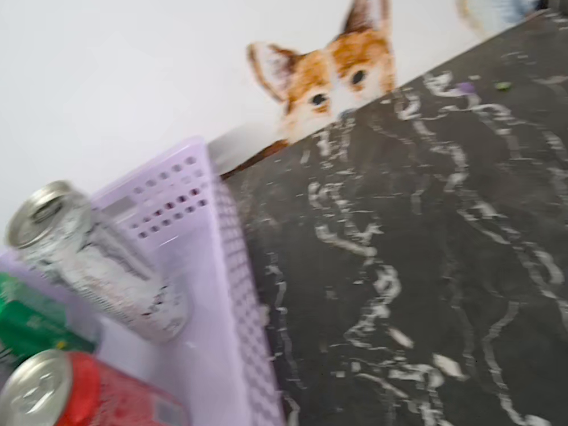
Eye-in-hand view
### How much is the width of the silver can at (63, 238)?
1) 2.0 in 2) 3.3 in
1)

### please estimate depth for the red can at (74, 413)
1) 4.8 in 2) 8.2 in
2)

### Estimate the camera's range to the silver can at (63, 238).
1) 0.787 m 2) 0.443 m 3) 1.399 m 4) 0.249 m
4)

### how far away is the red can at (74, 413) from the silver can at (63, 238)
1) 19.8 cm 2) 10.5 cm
2)

